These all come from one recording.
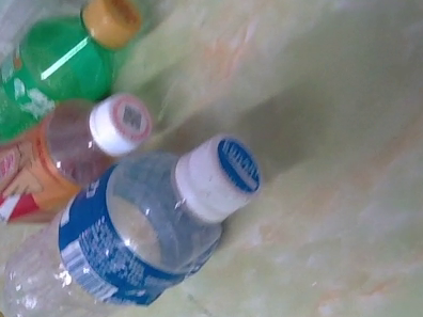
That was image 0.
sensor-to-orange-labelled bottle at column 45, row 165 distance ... 8.9 inches
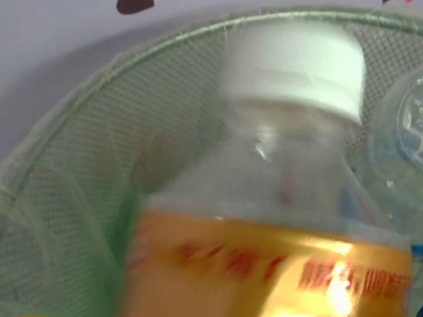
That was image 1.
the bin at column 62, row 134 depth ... 7.5 inches
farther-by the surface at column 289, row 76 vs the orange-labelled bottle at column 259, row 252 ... 0.9 inches
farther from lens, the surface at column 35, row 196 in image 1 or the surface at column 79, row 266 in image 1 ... the surface at column 79, row 266 in image 1
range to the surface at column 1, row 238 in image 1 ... 6.2 inches
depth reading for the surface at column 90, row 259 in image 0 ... 6.7 inches
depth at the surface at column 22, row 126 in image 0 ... 11.1 inches
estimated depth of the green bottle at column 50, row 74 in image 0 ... 9.8 inches
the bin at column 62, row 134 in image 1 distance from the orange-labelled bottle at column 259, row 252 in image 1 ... 5.3 inches
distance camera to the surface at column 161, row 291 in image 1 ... 3.2 inches
